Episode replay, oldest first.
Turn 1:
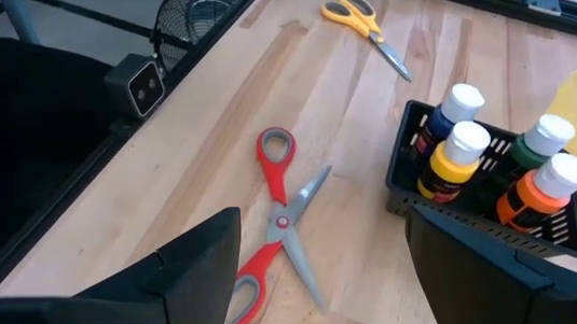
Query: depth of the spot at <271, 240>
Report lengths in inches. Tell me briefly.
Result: Somewhere near 11.3 inches.
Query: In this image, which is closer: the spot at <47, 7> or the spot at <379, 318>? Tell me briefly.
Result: Should be the spot at <379, 318>.
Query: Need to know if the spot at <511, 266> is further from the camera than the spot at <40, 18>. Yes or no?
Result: No
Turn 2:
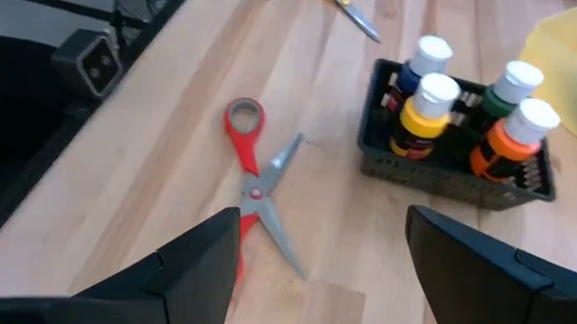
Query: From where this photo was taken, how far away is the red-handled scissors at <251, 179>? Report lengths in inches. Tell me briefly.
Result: Close to 11.8 inches.
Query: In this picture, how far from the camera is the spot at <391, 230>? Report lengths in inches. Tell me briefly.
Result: 11.3 inches.
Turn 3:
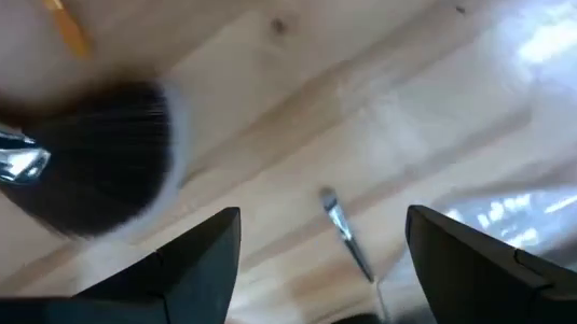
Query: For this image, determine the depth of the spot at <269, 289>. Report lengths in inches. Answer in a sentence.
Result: I'd estimate 9.5 inches.
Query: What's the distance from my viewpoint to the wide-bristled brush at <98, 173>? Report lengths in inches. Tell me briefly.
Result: Around 4.2 inches.
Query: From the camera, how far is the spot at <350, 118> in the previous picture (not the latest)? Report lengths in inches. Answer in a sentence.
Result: I'd estimate 13.9 inches.
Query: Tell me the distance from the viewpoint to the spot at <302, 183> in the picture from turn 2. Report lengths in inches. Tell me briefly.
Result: 12.0 inches or so.
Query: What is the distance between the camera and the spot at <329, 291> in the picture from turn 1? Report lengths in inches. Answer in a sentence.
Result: It's roughly 10.7 inches from the lens.
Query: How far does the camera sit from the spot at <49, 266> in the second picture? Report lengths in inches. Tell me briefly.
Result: Depth: 9.9 inches.
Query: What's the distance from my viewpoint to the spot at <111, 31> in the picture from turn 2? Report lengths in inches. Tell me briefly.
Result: Depth: 65.3 inches.
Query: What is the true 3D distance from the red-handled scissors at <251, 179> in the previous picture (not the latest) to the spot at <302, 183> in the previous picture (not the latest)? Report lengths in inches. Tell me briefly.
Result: About 1.8 inches, straight-line.
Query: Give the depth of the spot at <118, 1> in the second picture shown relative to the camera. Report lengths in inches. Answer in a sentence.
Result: It's 44.9 inches away.
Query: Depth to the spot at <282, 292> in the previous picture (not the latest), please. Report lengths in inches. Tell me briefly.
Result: Somewhere near 9.9 inches.
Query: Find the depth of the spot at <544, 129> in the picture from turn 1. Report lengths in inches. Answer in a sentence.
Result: I'd estimate 10.2 inches.
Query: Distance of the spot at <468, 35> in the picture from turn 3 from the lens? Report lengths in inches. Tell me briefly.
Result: Depth: 4.5 inches.
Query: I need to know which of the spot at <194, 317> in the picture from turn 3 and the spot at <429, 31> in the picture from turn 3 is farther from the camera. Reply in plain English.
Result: Looks like the spot at <429, 31> in the picture from turn 3.
